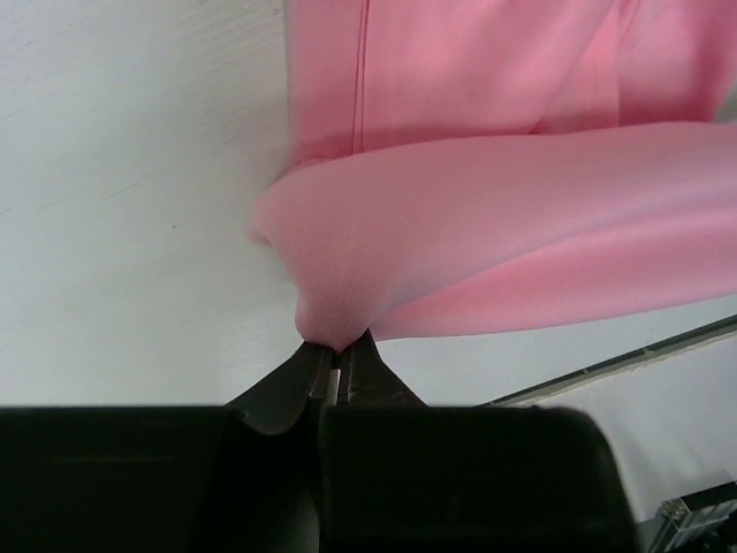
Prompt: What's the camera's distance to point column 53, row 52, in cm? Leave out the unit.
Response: 17

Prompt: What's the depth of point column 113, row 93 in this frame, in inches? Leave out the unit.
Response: 7

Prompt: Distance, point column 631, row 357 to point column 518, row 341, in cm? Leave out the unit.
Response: 14

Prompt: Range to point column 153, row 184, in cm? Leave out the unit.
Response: 22

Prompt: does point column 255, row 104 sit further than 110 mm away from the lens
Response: yes

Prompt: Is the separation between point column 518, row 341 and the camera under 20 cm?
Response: no

